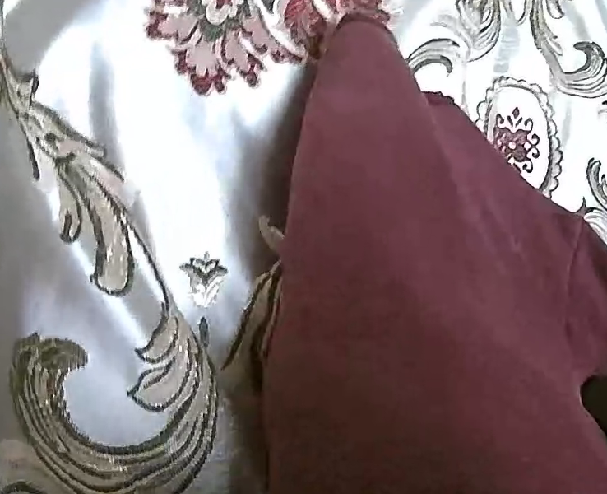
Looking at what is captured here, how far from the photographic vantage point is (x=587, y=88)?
0.371 meters

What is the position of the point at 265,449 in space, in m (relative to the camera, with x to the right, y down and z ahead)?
(-0.012, 0.056, 0.166)

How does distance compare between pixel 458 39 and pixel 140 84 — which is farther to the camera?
pixel 458 39

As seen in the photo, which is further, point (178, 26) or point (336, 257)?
point (178, 26)

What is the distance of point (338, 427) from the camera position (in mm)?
149

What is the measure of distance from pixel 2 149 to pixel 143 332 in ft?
0.210

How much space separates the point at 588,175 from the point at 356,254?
0.796ft

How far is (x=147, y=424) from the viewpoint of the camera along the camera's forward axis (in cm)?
15.0

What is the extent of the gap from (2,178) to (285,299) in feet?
0.285

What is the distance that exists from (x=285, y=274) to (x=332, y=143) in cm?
5.4

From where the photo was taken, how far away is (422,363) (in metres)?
0.156

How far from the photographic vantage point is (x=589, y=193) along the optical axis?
1.151ft

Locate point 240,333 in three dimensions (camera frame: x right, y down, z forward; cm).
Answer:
(-1.9, 2.5, 18.3)

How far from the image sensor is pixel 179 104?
0.214 meters

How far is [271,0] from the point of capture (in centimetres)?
25.6

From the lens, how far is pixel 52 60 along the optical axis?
0.578ft

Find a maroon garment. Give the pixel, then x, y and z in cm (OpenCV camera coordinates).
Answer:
(428, 299), at (3.5, 1.5, 17.0)

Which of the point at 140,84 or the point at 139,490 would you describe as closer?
the point at 139,490

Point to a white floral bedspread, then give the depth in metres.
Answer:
(16,175), 0.153 metres
